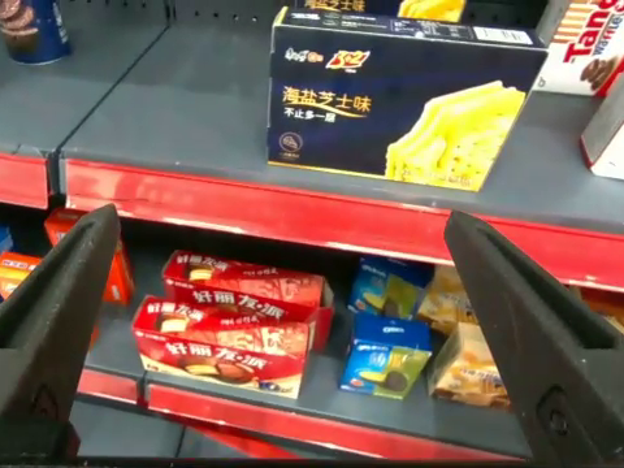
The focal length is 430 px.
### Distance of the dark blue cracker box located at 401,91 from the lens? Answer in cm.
It's roughly 24 centimetres from the lens.

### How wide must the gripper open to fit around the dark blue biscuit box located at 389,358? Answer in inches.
Maybe 3 inches.

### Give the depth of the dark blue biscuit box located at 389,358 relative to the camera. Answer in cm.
48 centimetres or so.

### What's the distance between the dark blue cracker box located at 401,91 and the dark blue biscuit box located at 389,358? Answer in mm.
It's about 330 millimetres.

